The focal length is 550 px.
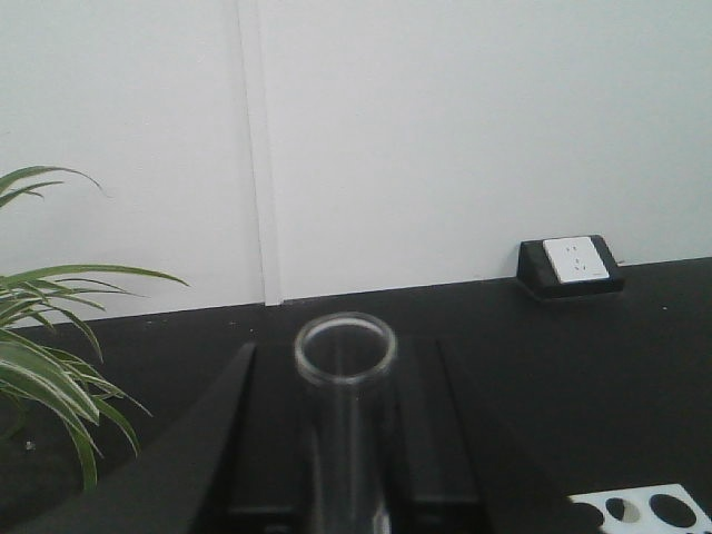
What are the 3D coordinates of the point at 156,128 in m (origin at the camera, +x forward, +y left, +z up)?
(0.772, 0.267, 0.162)

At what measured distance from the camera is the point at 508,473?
2.99 inches

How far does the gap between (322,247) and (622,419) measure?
0.478m

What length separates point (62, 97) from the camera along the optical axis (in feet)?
2.411

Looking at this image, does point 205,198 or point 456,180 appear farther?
point 456,180

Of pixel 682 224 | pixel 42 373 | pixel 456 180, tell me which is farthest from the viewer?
pixel 682 224

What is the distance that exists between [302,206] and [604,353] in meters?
0.481

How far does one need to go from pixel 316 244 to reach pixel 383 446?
0.796 m

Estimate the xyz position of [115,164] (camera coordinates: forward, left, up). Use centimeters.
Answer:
(77.9, 32.8, 11.3)

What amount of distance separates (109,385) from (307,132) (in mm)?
436

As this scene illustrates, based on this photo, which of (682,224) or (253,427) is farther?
(682,224)

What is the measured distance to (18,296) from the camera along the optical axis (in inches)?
19.95

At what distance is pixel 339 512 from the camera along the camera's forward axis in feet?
0.314

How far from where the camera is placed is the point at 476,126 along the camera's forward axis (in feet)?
2.814

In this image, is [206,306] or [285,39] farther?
[206,306]

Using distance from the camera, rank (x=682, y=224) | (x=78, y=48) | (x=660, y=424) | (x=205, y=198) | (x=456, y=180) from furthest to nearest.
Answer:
(x=682, y=224) > (x=456, y=180) > (x=205, y=198) > (x=78, y=48) > (x=660, y=424)

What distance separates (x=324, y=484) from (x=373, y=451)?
10 mm

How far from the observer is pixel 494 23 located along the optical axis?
805mm

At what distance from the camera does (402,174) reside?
34.11 inches

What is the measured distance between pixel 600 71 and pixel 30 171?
80.4 cm

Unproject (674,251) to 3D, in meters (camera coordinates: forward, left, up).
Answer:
(1.018, -0.604, -0.015)

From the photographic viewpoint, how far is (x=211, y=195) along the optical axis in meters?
0.822

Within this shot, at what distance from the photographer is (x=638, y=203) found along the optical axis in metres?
0.963
